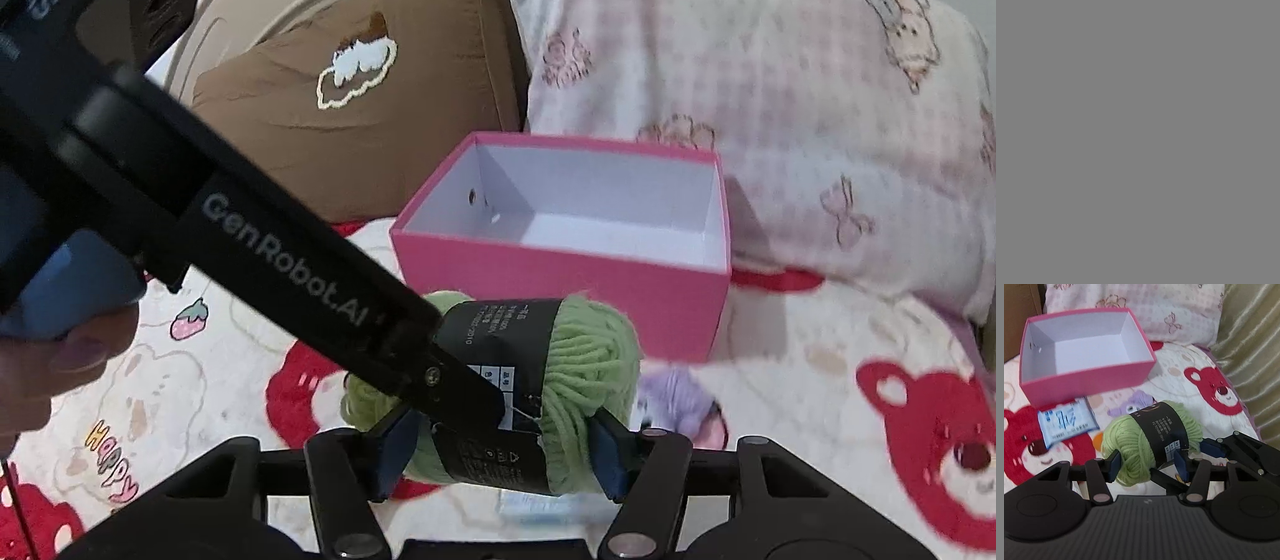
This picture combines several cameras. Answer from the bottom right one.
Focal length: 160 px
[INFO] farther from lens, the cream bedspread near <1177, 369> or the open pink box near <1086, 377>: cream bedspread
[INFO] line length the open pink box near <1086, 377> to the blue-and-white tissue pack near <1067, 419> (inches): 3.8
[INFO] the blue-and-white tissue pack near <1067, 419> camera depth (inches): 12.1
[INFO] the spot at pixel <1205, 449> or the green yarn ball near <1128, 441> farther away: spot at pixel <1205, 449>
